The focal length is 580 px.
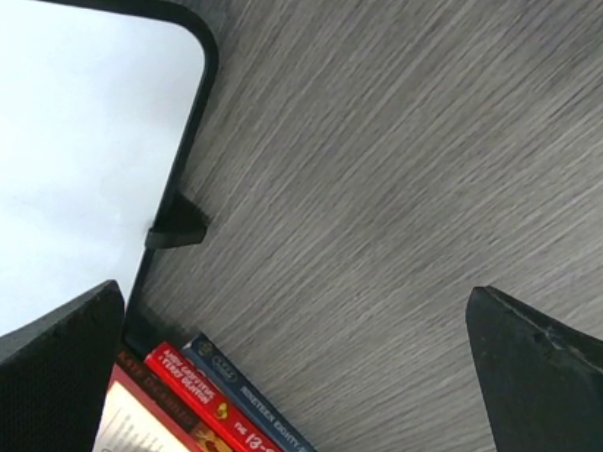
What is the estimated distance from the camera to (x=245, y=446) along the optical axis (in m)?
0.331

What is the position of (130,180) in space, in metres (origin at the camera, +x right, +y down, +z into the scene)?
(-0.078, -0.021, 0.263)

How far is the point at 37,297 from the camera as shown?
302 millimetres

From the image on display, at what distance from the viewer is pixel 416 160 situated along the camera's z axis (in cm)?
22.6

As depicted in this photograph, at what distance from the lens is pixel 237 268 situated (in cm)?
31.1

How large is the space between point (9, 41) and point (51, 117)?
35 millimetres

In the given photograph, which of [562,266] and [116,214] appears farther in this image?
[116,214]

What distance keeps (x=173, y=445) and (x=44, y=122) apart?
20.7 cm

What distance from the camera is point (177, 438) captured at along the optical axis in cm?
33.2

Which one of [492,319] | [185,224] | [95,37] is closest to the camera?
[492,319]

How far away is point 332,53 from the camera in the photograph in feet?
0.735

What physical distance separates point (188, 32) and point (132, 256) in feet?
0.440

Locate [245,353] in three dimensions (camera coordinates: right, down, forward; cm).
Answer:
(-3.3, 7.6, 34.2)

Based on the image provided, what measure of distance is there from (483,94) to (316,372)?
180 mm

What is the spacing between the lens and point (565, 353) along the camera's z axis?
0.095 metres

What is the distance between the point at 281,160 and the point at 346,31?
68mm

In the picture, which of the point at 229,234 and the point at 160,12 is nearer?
the point at 160,12

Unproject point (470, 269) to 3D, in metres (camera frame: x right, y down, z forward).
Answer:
(0.070, 0.018, 0.236)

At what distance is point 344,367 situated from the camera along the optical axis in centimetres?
30.3

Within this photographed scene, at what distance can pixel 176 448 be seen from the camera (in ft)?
1.110

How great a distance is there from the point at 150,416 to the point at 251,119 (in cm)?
18.8

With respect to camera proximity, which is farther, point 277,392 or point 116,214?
point 277,392

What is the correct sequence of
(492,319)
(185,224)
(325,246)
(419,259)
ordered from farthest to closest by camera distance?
(185,224), (325,246), (419,259), (492,319)
